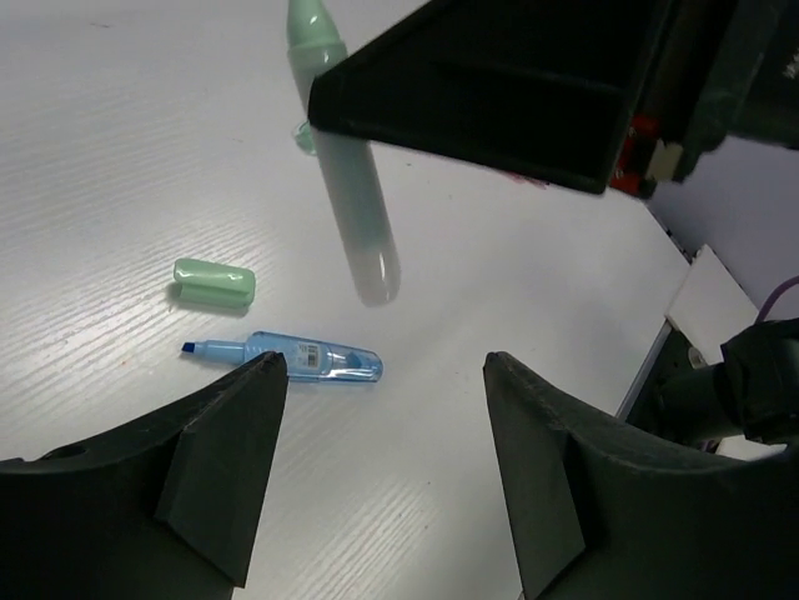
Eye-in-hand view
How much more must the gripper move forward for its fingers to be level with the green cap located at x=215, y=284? 98 mm more.
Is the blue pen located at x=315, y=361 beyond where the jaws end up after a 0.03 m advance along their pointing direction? yes
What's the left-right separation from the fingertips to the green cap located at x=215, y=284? 97 mm left, roughly.
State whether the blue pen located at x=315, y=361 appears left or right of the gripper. Confirmed: left.
